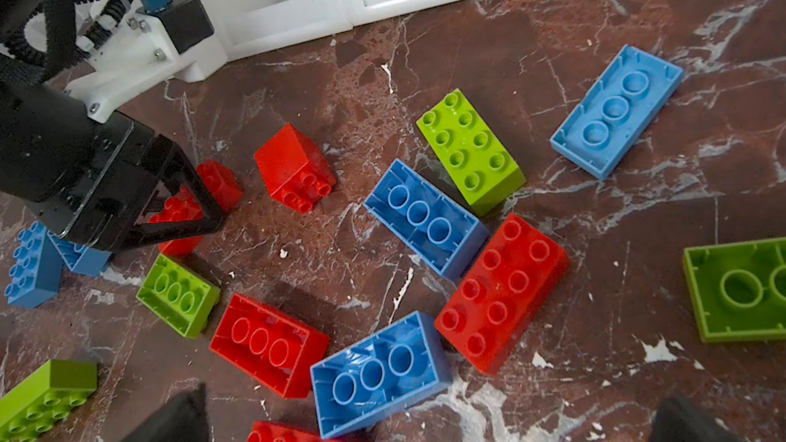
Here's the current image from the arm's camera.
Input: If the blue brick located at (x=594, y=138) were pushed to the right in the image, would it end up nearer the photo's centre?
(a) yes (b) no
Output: b
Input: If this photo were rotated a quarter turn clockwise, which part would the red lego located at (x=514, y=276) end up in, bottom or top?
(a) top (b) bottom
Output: b
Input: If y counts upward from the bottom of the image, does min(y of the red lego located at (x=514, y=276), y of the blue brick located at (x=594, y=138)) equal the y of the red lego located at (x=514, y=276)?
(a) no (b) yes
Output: b
